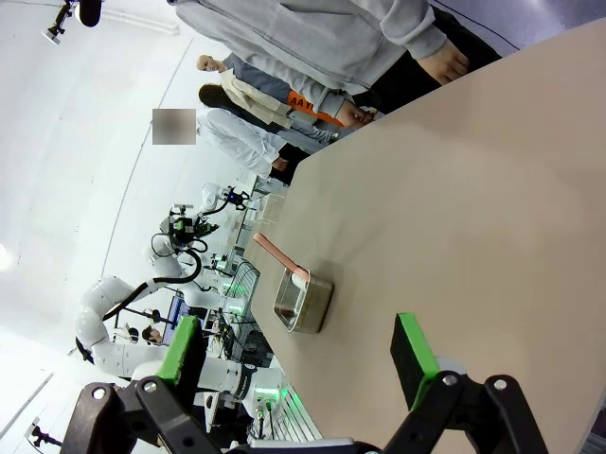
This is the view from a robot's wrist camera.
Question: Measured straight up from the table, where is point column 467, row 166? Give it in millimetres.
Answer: Its height is 0 millimetres.

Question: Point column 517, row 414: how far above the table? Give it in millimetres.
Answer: Its height is 181 millimetres.

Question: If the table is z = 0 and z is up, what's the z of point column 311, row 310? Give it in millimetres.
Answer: Its height is 36 millimetres.

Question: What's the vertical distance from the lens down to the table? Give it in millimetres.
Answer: The camera is at 273 millimetres.

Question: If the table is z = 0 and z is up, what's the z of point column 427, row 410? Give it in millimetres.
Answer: Its height is 203 millimetres.

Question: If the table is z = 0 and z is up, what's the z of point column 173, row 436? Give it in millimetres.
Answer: It's 265 millimetres up.

